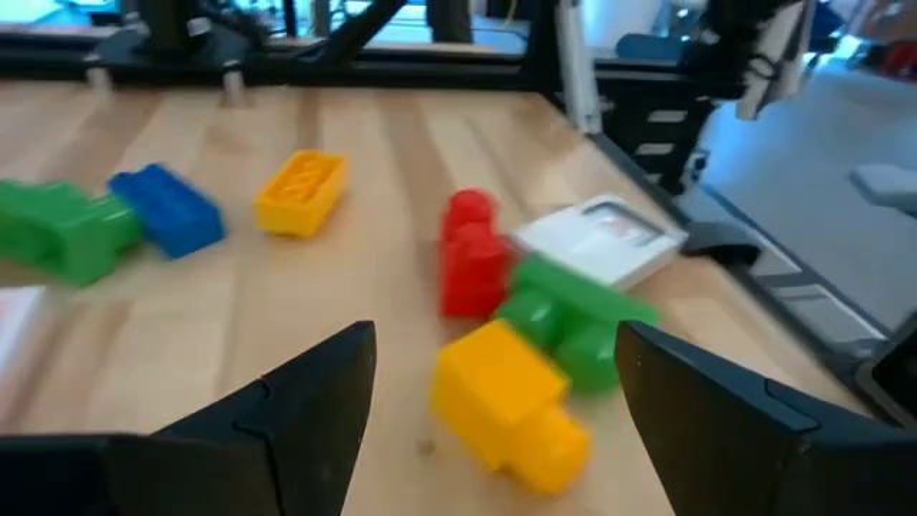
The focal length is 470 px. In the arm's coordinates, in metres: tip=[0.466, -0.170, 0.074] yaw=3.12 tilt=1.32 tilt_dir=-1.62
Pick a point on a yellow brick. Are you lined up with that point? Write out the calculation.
Yellow brick: at (509, 409)
Where the gripper would land, going straight down: (470, 515)
Offset right in the picture ≈ 0.011 m
Offset up in the picture ≈ 0.020 m
Picture right, in the arm's axes = (cos(yaw), sin(yaw)) = (cos(3.12), sin(3.12)) = (-1.000, 0.022)
Picture up, in the arm's axes = (-sin(yaw), cos(yaw)) = (-0.022, -1.000)
Move = offset right * picture right + offset up * picture up = 0.011 * (-1.000, 0.022) + 0.020 * (-0.022, -1.000) = (-0.011, -0.020) m
New position = tip + move = (0.466, -0.170) + (-0.011, -0.020) = (0.455, -0.190) m
Length of the move = sqrt((-0.011)^2 + (-0.020)^2) = 0.023 m
Lined up (within 0.02 m)? 0.023 >= 0.02, so no
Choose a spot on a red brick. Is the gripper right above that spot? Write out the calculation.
Red brick: at (472, 255)
Where the gripper would land, going straight down: (470, 515)
Offset right in the picture ≈ -0.001 m
Offset up in the picture ≈ 0.096 m
Picture right, in the arm's axes = (cos(yaw), sin(yaw)) = (cos(3.12), sin(3.12)) = (-1.000, 0.022)
Picture up, in the arm's axes = (-sin(yaw), cos(yaw)) = (-0.022, -1.000)
Move = offset right * picture right + offset up * picture up = -0.001 * (-1.000, 0.022) + 0.096 * (-0.022, -1.000) = (-0.001, -0.096) m
New position = tip + move = (0.466, -0.170) + (-0.001, -0.096) = (0.465, -0.266) m
Length of the move = sqrt((-0.001)^2 + (-0.096)^2) = 0.096 m
Lined up (within 0.02 m)? 0.096 >= 0.02, so no
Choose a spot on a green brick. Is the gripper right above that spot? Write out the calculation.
Green brick: at (573, 323)
Where the gripper would land, going straight down: (470, 515)
Offset right in the picture ≈ 0.043 m
Offset up in the picture ≈ 0.070 m
Picture right, in the arm's axes = (cos(yaw), sin(yaw)) = (cos(3.12), sin(3.12)) = (-1.000, 0.022)
Picture up, in the arm's axes = (-sin(yaw), cos(yaw)) = (-0.022, -1.000)
Move = offset right * picture right + offset up * picture up = 0.043 * (-1.000, 0.022) + 0.070 * (-0.022, -1.000) = (-0.045, -0.069) m
New position = tip + move = (0.466, -0.170) + (-0.045, -0.069) = (0.421, -0.239) m
Length of the move = sqrt((-0.045)^2 + (-0.069)^2) = 0.082 m
Lined up (within 0.02 m)? 0.082 >= 0.02, so no
